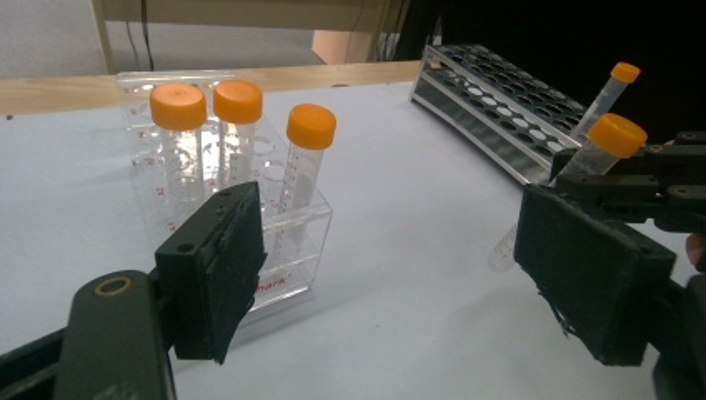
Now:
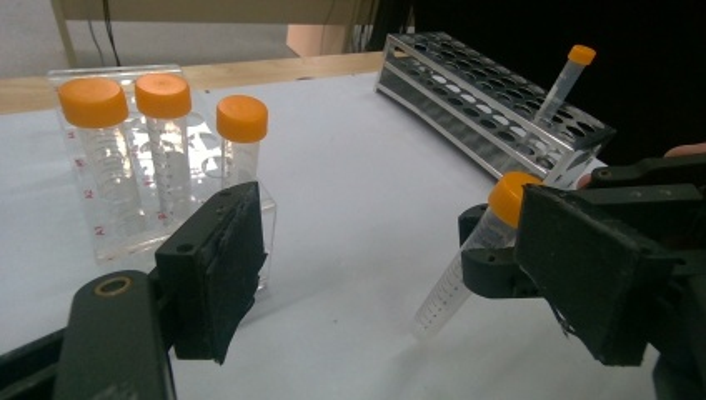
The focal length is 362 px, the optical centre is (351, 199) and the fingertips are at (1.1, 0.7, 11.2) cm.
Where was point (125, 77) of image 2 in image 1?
[189, 81]
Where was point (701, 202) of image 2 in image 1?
out of view
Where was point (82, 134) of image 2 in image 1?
[162, 135]
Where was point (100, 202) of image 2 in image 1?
[169, 199]
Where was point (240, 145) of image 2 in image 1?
[306, 152]
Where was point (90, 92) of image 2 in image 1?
[176, 96]
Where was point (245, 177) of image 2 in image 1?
[303, 182]
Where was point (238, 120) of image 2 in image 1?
[309, 128]
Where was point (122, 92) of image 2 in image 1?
[204, 97]
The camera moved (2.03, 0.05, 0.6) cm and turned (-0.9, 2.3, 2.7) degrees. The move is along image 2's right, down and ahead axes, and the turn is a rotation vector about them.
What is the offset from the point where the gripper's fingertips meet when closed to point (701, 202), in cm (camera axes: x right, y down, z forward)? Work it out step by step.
Match in image 1: out of view, so can't triangulate
Estimated depth ~ 13.8 cm
Right of the camera ~ 13.5 cm
Down from the camera ~ 0.1 cm
From the fingertips = (right, down, depth) - fingertips = (13.5, 0.1, 13.8) - (1.1, 0.7, 11.2) = (12.4, -0.6, 2.6) cm
Between the fingers? no
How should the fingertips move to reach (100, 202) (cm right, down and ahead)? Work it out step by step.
Match in image 1: (169, 199)
Lens distortion: small
With the camera's turn undone = (169, 199) rotated by (0.9, -2.3, -2.7) degrees = (151, 202)
Disparity in x = 151 - 100 = 51 px
Pixels from centre = 151 - 351 = -200 px
Depth = (focal length * move right - pixels from centre * move ahead) / disparity = (362 * 2.03 - (-200) * 0.6) / 51 = (734.86 - (-120)) / 51 = 854.86 / 51 = 16.8 cm
Right of the camera = (x - centre x) * depth / focal length = (100 - 351) * 16.8 / 362 = -11.6 cm
Down from the camera = (y - centre y) * depth / focal length = (202 - 199) * 16.8 / 362 = 0.1 cm
From the fingertips = (right, down, depth) - fingertips = (-11.6, 0.1, 16.8) - (1.1, 0.7, 11.2) = (-12.7, -0.6, 5.6) cm
Between the fingers? no
